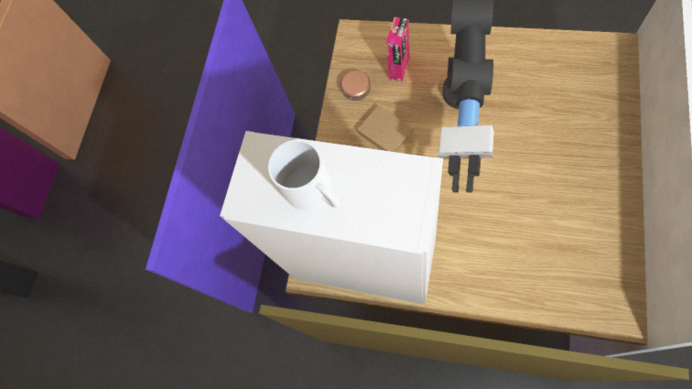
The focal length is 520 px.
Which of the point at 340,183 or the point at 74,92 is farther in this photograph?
the point at 74,92

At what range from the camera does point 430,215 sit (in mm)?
819

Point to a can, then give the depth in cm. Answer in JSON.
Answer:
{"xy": [355, 85], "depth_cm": 149.0}

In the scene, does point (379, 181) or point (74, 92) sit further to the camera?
point (74, 92)

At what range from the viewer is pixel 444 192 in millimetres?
1383

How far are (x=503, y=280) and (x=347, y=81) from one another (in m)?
0.693

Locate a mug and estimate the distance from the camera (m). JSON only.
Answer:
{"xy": [298, 172], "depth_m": 0.870}

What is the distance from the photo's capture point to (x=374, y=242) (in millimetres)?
817

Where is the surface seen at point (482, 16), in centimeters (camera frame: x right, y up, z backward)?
(30.8, 39.9, -116.9)

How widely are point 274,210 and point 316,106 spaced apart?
1.513 m

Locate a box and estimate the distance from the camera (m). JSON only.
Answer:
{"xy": [384, 130], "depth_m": 1.437}

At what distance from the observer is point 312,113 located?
2302 mm

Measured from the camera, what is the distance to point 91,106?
2.451 meters

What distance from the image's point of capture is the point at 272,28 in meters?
2.490

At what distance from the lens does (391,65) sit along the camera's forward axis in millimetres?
1448

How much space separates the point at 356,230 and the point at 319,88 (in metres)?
1.611

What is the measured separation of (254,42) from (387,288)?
3.306 ft

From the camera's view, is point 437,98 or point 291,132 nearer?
point 437,98

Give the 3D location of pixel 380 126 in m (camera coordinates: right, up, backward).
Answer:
(0.095, 0.187, -1.443)

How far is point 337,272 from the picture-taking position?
3.680 feet
